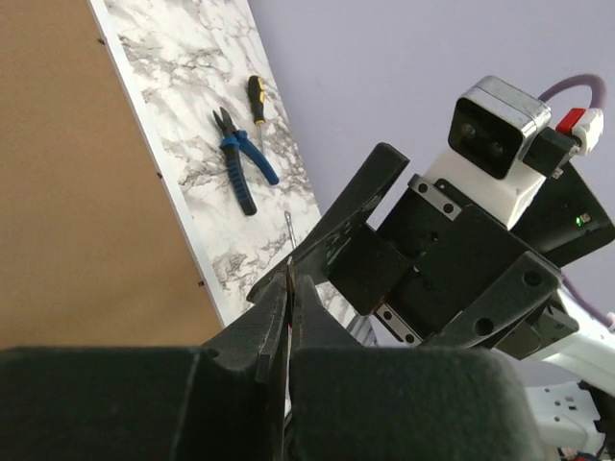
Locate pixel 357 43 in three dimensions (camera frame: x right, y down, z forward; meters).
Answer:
(0.089, -0.362, 0.708)

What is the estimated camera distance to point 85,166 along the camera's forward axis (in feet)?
0.98

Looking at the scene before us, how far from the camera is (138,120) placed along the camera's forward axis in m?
0.36

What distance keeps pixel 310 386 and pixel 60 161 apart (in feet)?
1.06

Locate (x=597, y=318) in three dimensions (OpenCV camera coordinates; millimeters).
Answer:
(262, 76, 341)

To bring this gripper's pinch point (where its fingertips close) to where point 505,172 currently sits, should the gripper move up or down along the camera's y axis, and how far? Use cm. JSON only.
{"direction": "up", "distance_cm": 5.3}

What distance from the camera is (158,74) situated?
440 millimetres

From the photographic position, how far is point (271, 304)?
0.356 feet

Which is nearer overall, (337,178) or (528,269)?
(528,269)

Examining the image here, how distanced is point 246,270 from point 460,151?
33.5 cm

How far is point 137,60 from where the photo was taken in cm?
41.7

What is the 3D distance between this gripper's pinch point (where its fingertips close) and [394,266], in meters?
0.10

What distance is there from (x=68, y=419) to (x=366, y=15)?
2.605 feet

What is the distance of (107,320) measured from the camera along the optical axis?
28.2 centimetres

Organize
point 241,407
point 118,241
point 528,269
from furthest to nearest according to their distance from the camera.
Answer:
point 118,241, point 528,269, point 241,407

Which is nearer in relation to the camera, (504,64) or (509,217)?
(509,217)

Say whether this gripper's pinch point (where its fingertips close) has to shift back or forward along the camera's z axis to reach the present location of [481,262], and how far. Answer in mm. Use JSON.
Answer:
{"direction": "forward", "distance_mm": 55}

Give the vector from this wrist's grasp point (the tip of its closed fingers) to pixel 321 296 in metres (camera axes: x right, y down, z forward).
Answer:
(0.026, 0.089, 0.515)

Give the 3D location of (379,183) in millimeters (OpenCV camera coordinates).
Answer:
(40, -30, 219)

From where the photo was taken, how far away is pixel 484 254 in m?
0.20

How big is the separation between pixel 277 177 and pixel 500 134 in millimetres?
447

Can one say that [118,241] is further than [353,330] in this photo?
No

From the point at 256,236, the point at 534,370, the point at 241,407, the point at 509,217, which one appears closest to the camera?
the point at 241,407

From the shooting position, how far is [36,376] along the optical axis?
0.03m

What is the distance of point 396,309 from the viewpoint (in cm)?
24.2

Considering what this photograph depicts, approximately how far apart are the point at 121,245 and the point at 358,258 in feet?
0.65

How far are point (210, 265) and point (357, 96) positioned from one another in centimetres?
48.8
